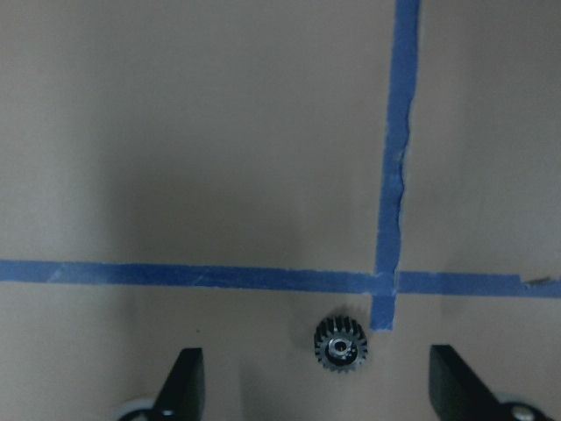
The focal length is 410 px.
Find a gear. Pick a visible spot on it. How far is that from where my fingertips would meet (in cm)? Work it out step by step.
Where the fingertips would meet: pixel (314, 357), depth: about 16.0 cm
Gear: pixel (339, 338), depth: about 17.0 cm
Ahead = object depth - fingertip depth = 17.0 - 16.0 = 1.0 cm
Right of the fingertips: about 1.1 cm
Down from the fingertips: about -0.5 cm
Straight-line distance = sqrt(ahead^2 + right^2 + down^2) = sqrt(1.0^2 + 1.1^2 + (-0.5)^2) = 1.6 cm
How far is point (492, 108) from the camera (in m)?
0.153
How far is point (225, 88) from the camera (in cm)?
15.5
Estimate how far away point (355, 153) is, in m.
0.159
